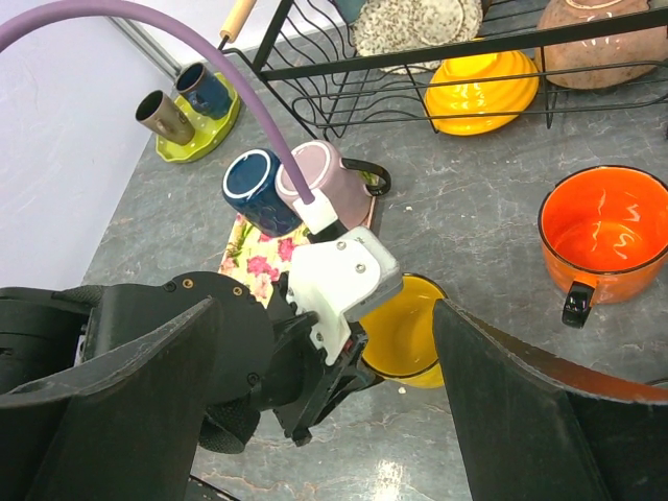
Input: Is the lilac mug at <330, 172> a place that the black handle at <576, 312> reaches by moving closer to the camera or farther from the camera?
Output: Farther.
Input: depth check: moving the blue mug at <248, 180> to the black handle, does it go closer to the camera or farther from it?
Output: Closer.
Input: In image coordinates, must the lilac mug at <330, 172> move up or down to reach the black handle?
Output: Down.
